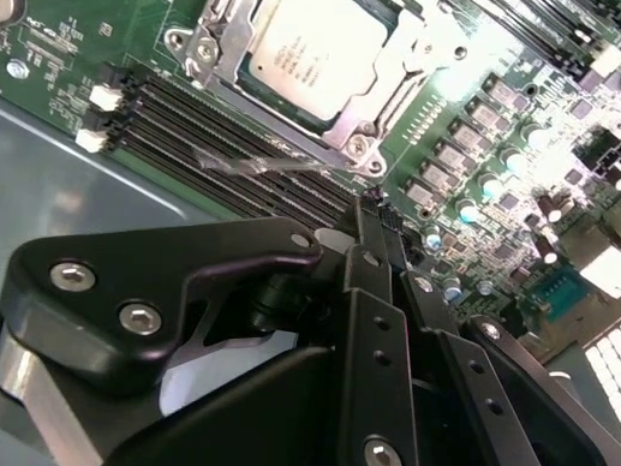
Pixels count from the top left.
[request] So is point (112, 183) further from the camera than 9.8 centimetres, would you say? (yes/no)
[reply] Yes
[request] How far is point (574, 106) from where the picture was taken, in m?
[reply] Somewhere near 0.184 metres.
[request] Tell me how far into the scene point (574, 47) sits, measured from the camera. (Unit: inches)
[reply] The depth is 6.6 inches.
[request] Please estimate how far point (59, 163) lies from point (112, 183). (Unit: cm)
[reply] My estimate is 2.1 centimetres.
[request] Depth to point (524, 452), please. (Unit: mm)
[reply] Roughly 73 millimetres from the viewpoint.
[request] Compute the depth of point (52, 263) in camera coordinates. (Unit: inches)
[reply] Looks like 2.9 inches.
